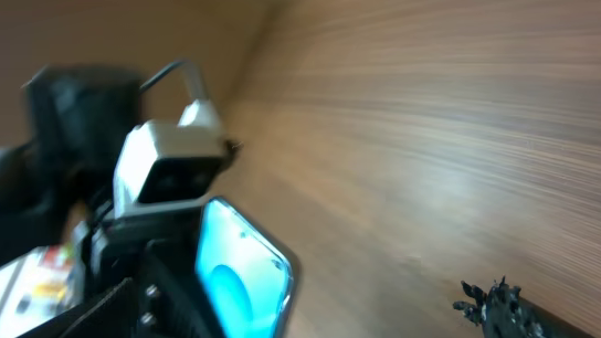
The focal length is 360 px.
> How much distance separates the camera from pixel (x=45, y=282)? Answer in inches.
Approx. 83.0 in
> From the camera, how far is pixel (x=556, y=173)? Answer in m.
Approx. 0.269 m
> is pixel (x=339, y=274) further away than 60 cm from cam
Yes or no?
No
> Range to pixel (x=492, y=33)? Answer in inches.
Approx. 14.3 in
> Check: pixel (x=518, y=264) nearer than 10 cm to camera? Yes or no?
No
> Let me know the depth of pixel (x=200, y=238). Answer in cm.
Approx. 20.9 cm
